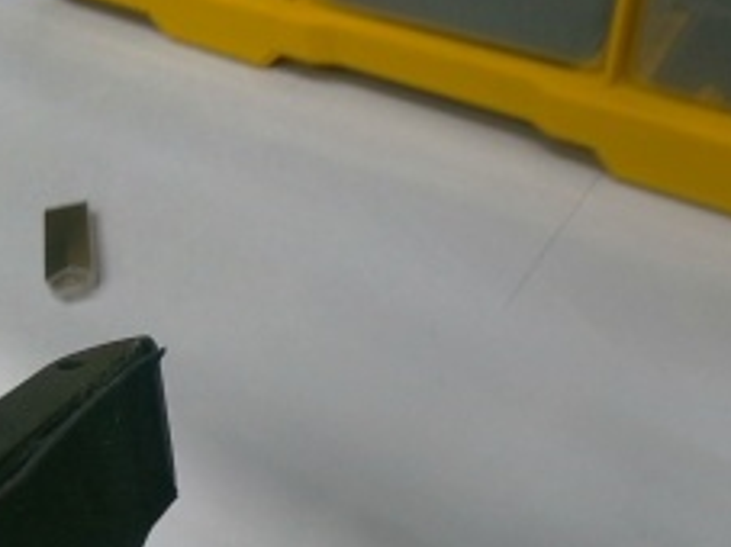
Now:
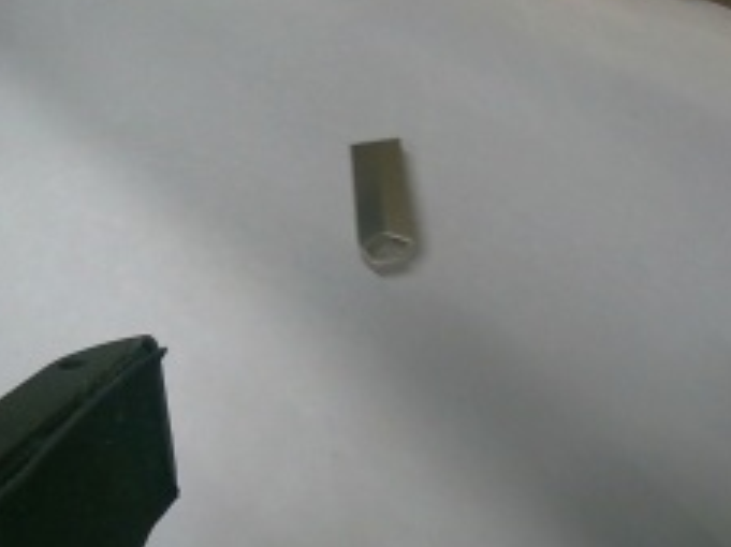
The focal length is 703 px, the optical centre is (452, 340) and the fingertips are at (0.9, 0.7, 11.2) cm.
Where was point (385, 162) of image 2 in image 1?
[73, 220]
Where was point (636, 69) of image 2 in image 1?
[288, 137]
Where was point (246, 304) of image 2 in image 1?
out of view
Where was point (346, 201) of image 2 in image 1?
[37, 251]
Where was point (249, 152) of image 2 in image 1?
out of view
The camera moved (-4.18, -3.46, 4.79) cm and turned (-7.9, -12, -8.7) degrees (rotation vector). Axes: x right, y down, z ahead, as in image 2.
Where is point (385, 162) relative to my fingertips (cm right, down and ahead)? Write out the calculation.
Same point in image 1: (73, 220)
Lens distortion: small
Without the rotation = (73, 220) rotated by (7.9, 12, 8.7) degrees = (263, 88)
Parallax in x = 263 - 385 = -122 px
Pixels from centre = 263 - 452 = -189 px
Depth = (focal length * move right - pixels from centre * move ahead) / parallax = (703 * (-4.18) - (-189) * 4.79) / (-122) = (-2938.54 - (-905.31)) / (-122) = -2033.23 / (-122) = 16.7 cm
Right of the camera = (x - centre x) * depth / focal length = (385 - 452) * 16.7 / 703 = -1.6 cm
Down from the camera = (y - centre y) * depth / focal length = (162 - 340) * 16.7 / 703 = -4.2 cm
From the fingertips = (right, down, depth) - fingertips = (-1.6, -4.2, 16.7) - (0.9, 0.7, 11.2) = (-2.5, -4.9, 5.5) cm
Would closing now pinch that exact spot? no
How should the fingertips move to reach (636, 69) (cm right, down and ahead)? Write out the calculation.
Same point in image 1: (288, 137)
Lens distortion: small
Without the rotation = (288, 137) rotated by (7.9, 12, 8.7) degrees = (474, 21)
Parallax in x = 474 - 636 = -162 px
Pixels from centre = 474 - 452 = 22 px
Depth = (focal length * move right - pixels from centre * move ahead) / parallax = (703 * (-4.18) - 22 * 4.79) / (-162) = (-2938.54 - 105.38) / (-162) = -3043.92 / (-162) = 18.8 cm
Right of the camera = (x - centre x) * depth / focal length = (636 - 452) * 18.8 / 703 = 4.9 cm
Down from the camera = (y - centre y) * depth / focal length = (69 - 340) * 18.8 / 703 = -7.2 cm
From the fingertips = (right, down, depth) - fingertips = (4.9, -7.2, 18.8) - (0.9, 0.7, 11.2) = (4.0, -7.9, 7.6) cm
Would closing now pinch that exact spot? no
